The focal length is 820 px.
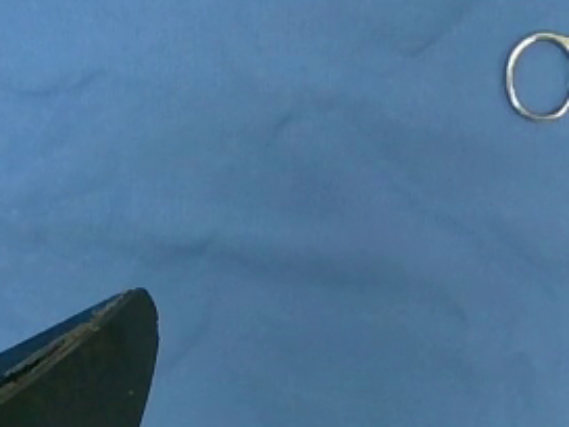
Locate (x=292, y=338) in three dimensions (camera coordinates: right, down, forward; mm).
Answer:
(4, 44, 292)

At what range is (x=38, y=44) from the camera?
0.271 metres

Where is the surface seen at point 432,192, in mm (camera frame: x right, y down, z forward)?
(52, -7, 283)

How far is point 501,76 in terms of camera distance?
0.276m

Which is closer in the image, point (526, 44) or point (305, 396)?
point (526, 44)

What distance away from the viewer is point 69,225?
28.2 centimetres

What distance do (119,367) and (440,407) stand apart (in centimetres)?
18.9

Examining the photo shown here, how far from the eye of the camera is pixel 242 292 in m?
0.288

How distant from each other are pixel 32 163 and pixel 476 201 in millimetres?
149

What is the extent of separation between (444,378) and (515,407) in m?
0.031

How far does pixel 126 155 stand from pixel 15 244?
47 mm

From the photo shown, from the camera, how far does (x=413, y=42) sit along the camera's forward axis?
0.274 m

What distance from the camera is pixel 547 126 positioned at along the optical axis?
0.919ft

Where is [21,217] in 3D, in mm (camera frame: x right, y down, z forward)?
(-84, 1, 281)

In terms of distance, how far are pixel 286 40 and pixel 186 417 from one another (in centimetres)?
13.5

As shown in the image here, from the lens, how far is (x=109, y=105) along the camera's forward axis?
275 millimetres

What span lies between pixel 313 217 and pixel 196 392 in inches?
2.92

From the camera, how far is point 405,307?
11.44 inches

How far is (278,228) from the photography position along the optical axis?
28.4 centimetres

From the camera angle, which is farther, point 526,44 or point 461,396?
point 461,396
